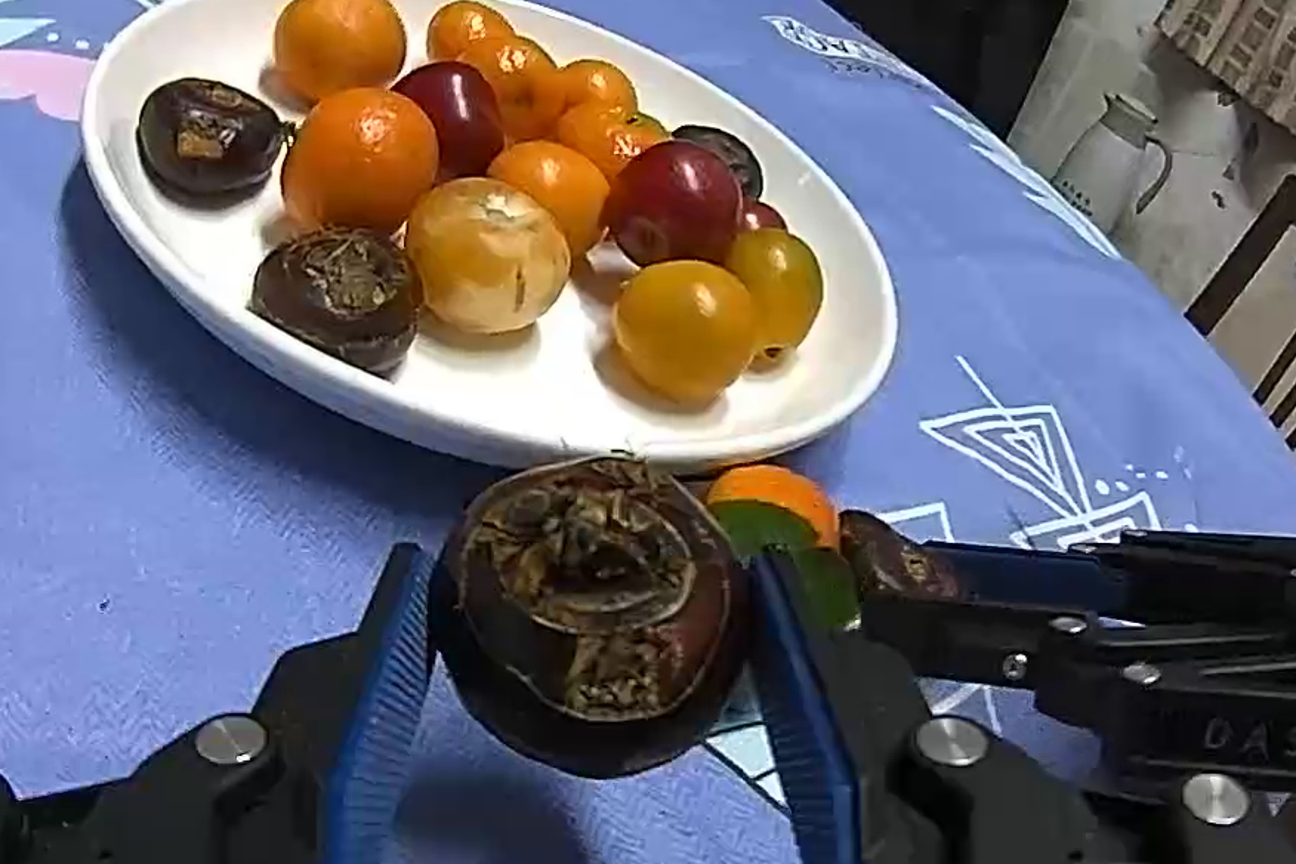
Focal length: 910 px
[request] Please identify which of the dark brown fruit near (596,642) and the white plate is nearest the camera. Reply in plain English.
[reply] From the camera's viewpoint, the closer of the dark brown fruit near (596,642) and the white plate is the dark brown fruit.
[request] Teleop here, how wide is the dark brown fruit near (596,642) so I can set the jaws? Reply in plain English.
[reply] The dark brown fruit near (596,642) is approximately 3.5 cm in width.
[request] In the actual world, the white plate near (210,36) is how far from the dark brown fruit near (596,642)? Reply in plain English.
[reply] The distance separating the white plate near (210,36) and the dark brown fruit near (596,642) is roughly 26.1 cm.
